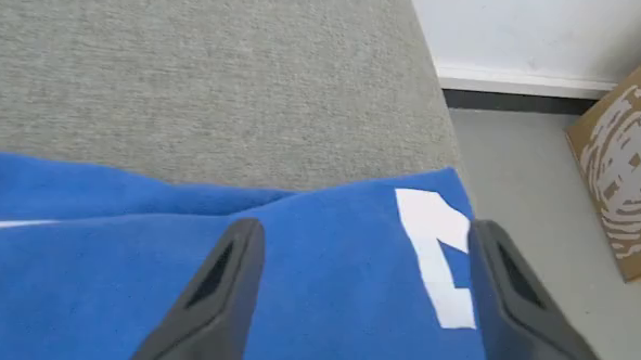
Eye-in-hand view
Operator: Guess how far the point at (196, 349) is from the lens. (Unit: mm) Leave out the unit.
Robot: 79
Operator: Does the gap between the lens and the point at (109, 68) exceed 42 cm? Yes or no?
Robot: no
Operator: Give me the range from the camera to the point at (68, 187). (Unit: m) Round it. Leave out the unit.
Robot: 0.17
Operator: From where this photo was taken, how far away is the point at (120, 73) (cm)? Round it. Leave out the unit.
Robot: 22
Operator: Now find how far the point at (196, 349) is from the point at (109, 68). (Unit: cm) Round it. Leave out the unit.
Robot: 16
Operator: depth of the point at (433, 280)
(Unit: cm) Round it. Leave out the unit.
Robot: 18
